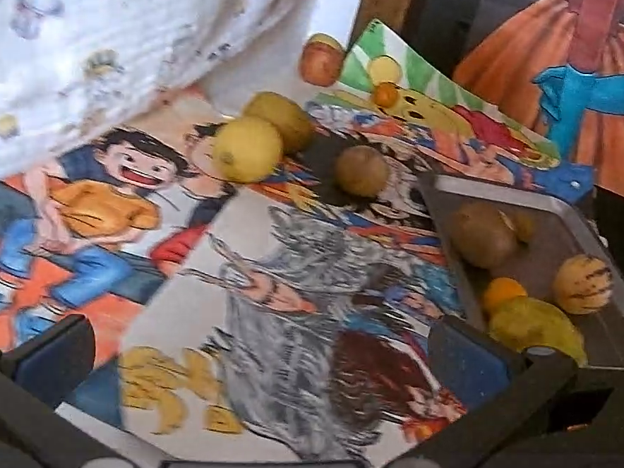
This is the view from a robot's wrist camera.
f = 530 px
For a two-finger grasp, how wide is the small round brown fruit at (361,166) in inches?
2

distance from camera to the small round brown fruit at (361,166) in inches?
18

